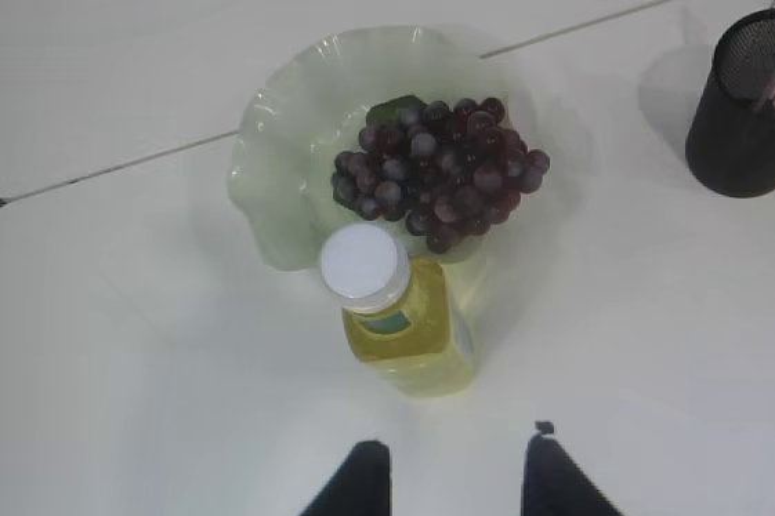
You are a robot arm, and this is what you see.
The bottle lies ahead of the gripper tips, along the gripper axis, by 0.23 m.
The sideways correction needed to align the end effector with the grape at column 492, row 104 is 0.03 m right.
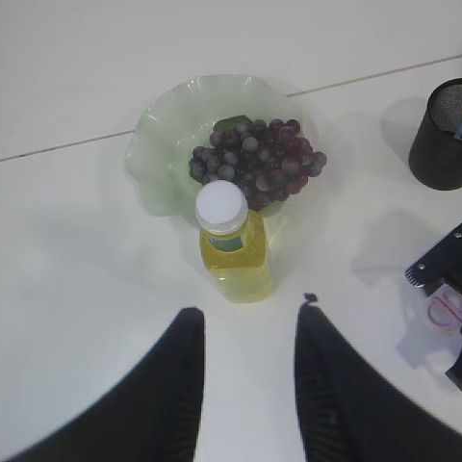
The bottle lies ahead of the gripper tips, along the gripper axis, by 0.26 m.
The sideways correction needed to align the end effector with the bottle is 0.01 m left.
